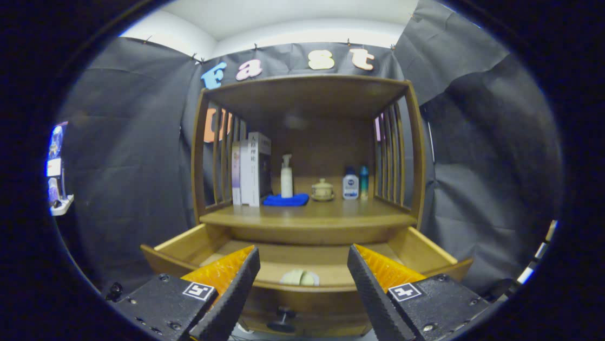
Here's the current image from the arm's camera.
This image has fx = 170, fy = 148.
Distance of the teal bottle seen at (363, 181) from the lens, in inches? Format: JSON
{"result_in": 25.9}
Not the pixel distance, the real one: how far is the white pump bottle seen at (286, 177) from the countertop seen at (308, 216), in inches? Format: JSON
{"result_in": 10.5}
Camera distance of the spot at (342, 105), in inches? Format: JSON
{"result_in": 20.5}
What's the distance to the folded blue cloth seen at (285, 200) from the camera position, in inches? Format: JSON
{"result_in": 21.9}
